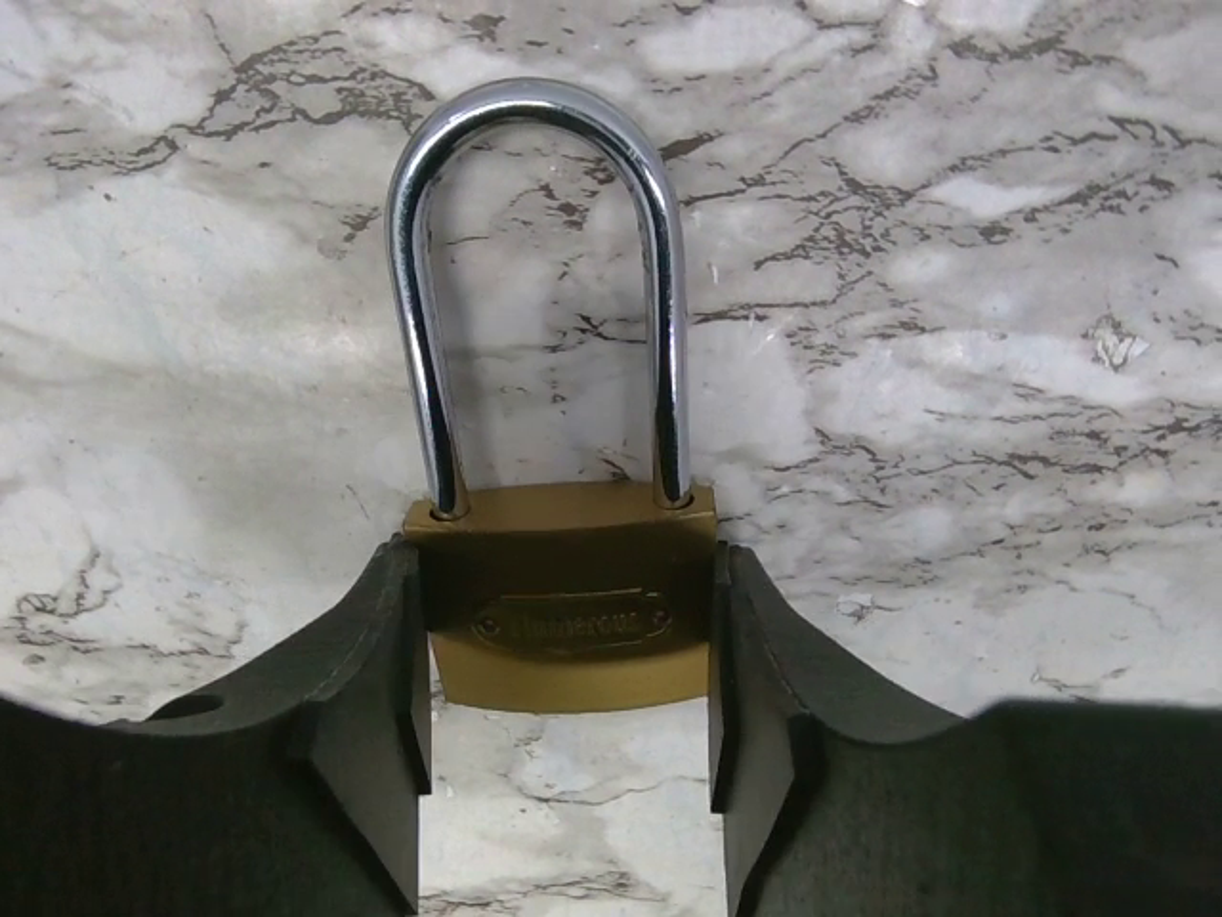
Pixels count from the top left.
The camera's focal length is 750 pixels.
the brass padlock seen at column 566, row 591 grip opening: 4.6 cm
